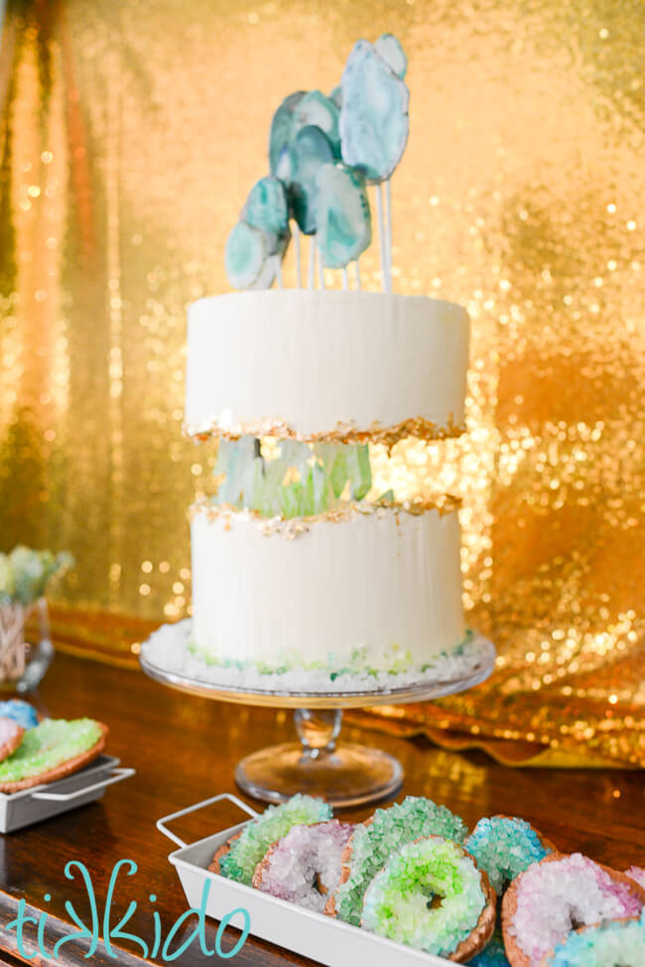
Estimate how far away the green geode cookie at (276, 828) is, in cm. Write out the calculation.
Endpoints: (223, 876), (318, 798)
True size ≈ 9.3 cm
Size in the image = √((318 − 223)² + (876 − 798)²) = 123 px
Focal length ≈ 860 px
Distance = focal length × true size ÷ size in the image = 860 × 9.3 ÷ 123 = 65.0 cm
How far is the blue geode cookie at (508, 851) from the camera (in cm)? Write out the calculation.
Endpoints: (478, 867), (529, 823)
True size ≈ 4.8 cm
Size in the image = √((529 − 478)² + (867 − 823)²) = 67 px
Distance = focal length × true size ÷ size in the image = 860 × 4.8 ÷ 67 = 61.6 cm
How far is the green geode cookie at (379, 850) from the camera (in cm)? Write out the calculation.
Endpoints: (336, 917), (462, 820)
True size ≈ 11.0 cm
Size in the image = √((462 − 336)² + (917 − 820)²) = 159 px
Distance = focal length × true size ÷ size in the image = 860 × 11.0 ÷ 159 = 59.5 cm
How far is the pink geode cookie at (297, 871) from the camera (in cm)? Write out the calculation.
Endpoints: (333, 819), (300, 906)
True size ≈ 6.7 cm
Size in the image = √((333 − 300)² + (906 − 819)²) = 93 px
Distance = focal length × true size ÷ size in the image = 860 × 6.7 ÷ 93 = 62.0 cm
